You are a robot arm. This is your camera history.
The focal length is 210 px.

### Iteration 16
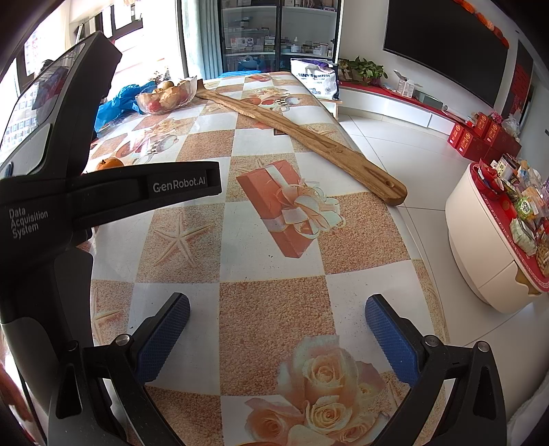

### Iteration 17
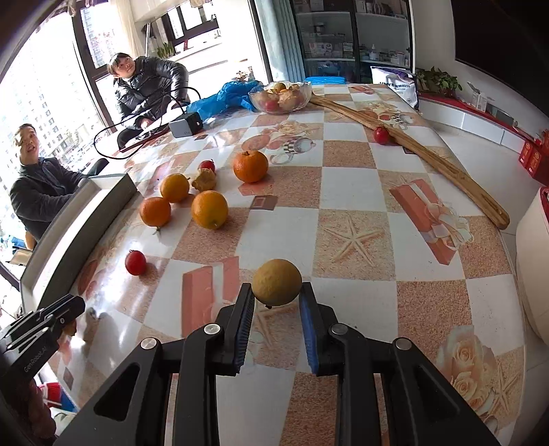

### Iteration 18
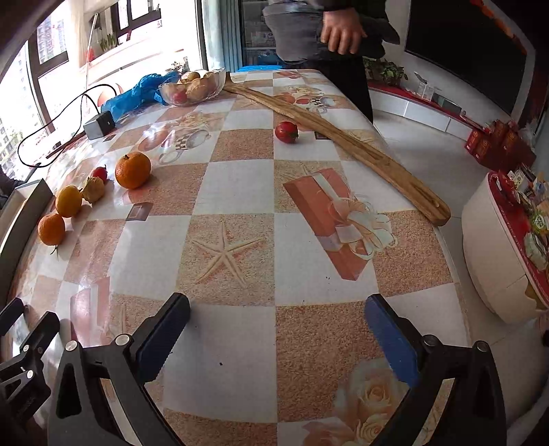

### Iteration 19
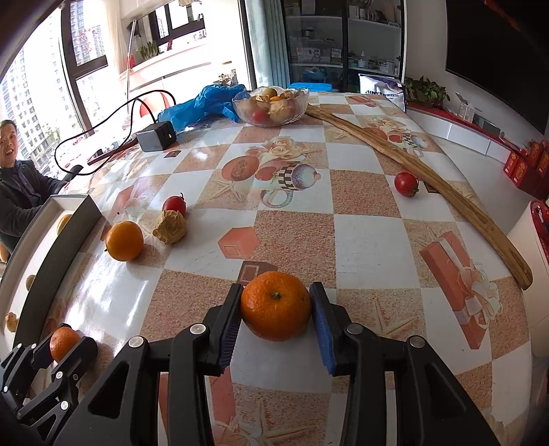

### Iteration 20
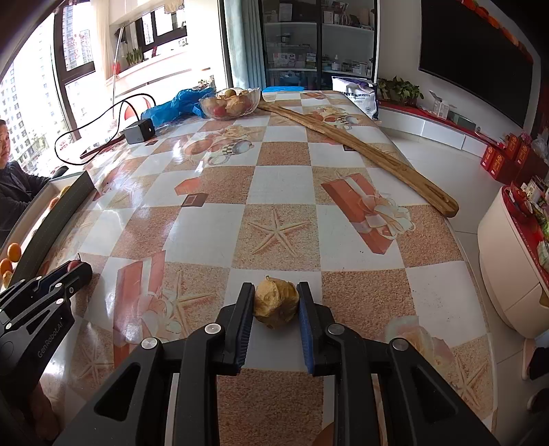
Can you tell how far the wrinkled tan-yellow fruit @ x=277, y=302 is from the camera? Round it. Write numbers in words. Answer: Ten centimetres
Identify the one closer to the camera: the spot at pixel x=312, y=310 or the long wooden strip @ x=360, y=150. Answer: The spot at pixel x=312, y=310
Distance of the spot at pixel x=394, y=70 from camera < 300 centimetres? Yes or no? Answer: Yes
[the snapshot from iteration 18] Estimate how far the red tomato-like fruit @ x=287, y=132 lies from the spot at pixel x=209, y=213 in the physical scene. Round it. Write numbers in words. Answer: Eleven centimetres
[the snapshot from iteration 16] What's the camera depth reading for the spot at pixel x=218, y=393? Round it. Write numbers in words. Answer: Eight centimetres
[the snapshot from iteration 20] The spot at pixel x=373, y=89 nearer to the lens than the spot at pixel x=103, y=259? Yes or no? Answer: No
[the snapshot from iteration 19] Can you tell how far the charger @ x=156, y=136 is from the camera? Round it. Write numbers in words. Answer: Twenty-seven centimetres
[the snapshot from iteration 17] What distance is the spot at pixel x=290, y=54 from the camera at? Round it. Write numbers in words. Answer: One hundred eight centimetres
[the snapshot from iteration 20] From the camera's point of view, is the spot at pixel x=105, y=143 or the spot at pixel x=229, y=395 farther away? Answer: The spot at pixel x=105, y=143
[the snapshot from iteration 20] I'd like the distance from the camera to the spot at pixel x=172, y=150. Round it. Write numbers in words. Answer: Twenty-eight centimetres
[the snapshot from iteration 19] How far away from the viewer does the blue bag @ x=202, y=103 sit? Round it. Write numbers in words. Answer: Thirty-one centimetres
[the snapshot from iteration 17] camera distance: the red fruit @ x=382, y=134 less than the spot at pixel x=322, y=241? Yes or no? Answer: No
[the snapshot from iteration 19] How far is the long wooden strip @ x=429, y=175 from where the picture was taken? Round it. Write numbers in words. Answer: Eighteen centimetres
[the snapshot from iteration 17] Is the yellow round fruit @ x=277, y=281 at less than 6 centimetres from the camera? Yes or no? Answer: No
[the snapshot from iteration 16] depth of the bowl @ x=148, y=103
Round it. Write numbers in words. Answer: Twenty-six centimetres
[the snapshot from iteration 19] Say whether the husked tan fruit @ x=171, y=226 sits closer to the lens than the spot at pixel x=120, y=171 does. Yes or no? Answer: Yes
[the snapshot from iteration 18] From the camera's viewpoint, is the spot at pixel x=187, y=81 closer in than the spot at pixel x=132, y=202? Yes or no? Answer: No
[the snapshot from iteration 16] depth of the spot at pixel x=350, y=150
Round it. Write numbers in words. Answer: Eighteen centimetres
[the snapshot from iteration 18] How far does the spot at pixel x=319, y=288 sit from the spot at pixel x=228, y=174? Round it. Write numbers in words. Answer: Twelve centimetres
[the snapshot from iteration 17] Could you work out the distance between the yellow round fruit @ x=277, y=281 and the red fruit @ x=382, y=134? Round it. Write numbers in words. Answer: Twenty-three centimetres
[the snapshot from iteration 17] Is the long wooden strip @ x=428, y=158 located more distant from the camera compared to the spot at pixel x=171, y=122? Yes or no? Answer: No
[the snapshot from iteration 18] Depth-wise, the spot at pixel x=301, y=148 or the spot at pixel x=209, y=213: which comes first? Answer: The spot at pixel x=209, y=213
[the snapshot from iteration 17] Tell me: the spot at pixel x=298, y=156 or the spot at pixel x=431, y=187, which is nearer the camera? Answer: The spot at pixel x=431, y=187
